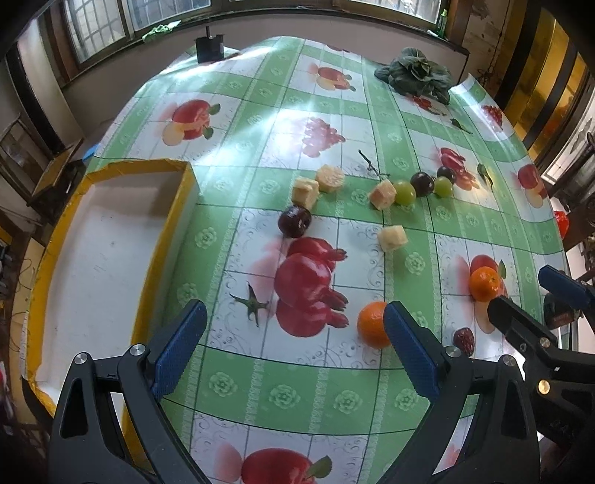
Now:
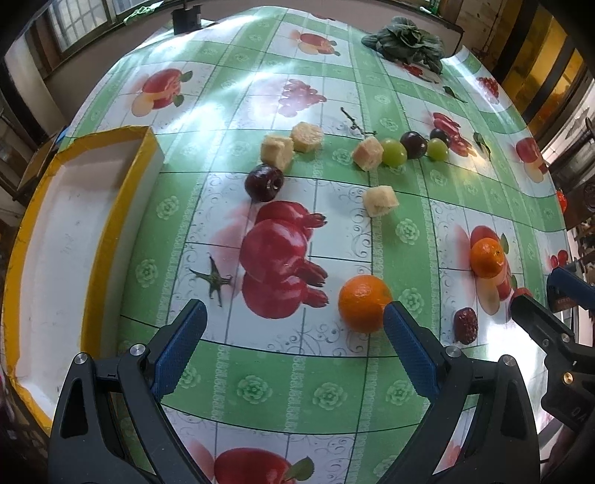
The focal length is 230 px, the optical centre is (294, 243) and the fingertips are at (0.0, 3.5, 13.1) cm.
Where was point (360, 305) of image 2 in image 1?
[375, 326]
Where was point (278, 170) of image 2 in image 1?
[307, 211]
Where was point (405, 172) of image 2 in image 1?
[414, 209]
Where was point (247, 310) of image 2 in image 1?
[280, 330]
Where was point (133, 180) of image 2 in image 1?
[176, 212]
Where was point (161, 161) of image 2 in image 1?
[197, 194]
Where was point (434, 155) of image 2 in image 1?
[440, 192]
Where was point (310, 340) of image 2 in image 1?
[333, 355]
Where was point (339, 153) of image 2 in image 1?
[357, 193]
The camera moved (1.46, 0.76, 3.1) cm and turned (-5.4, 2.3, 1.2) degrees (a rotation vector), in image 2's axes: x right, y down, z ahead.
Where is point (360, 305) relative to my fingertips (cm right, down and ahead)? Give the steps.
Same point in image 1: (375, 326)
Lens distortion: small
With the camera's turn undone = (375, 326) rotated by (5.4, -2.3, -1.2) degrees = (364, 300)
Shift in y = 300 - 305 = -5 px, too small to triangulate
Estimated depth ≈ 12.3 cm
Right of the camera ≈ 3.7 cm
Down from the camera ≈ 3.5 cm
From the fingertips = (right, down, depth) - fingertips = (3.7, 3.5, 12.3) - (0.0, 3.5, 13.1) = (3.7, 0.0, -0.8) cm
Between the fingers? maybe
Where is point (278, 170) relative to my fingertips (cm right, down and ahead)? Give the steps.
Same point in image 1: (307, 211)
Lens distortion: small
With the camera's turn undone = (307, 211) rotated by (5.4, -2.3, -1.2) degrees = (297, 188)
Shift in x = 297 - 278 = 19 px
Pixels from centre = 297 - 294 = 3 px
Depth = (focal length * move right - pixels from centre * move ahead) / shift = (230 * 1.46 - 3 * 3.1) / 19 = (335.8 - 9.3) / 19 = 326.5 / 19 = 17.2 cm
Right of the camera ≈ -1.3 cm
Down from the camera ≈ -5.6 cm
From the fingertips = (right, down, depth) - fingertips = (-1.3, -5.6, 17.2) - (0.0, 3.5, 13.1) = (-1.3, -9.1, 4.1) cm
Between the fingers? no
